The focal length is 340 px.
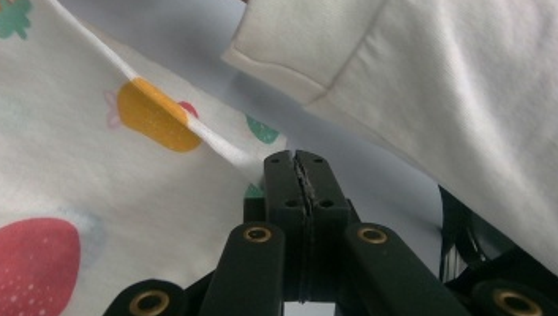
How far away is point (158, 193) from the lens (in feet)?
0.49

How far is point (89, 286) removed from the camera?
12.2cm

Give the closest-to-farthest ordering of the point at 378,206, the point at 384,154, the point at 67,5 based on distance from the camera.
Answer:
the point at 67,5
the point at 378,206
the point at 384,154

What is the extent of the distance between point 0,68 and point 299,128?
0.15 metres

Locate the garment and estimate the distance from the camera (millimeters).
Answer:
(46, 150), 132 millimeters

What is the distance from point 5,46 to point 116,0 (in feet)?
0.20

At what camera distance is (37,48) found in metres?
0.14

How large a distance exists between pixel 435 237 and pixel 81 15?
252mm

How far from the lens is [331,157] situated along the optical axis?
21.5 cm

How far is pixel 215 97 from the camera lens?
0.18 metres

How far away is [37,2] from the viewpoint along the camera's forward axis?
141 mm

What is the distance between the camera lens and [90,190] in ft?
0.45

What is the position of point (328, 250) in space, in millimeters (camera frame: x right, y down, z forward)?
(11, 21, 80)

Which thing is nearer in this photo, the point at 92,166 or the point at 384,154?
the point at 92,166

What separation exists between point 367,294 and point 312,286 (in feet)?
0.07

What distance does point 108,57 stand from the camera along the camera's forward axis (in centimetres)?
15.0

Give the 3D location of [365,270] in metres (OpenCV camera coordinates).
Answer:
(0.016, 0.020, 0.063)

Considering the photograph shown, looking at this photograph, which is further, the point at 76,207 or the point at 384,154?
the point at 384,154
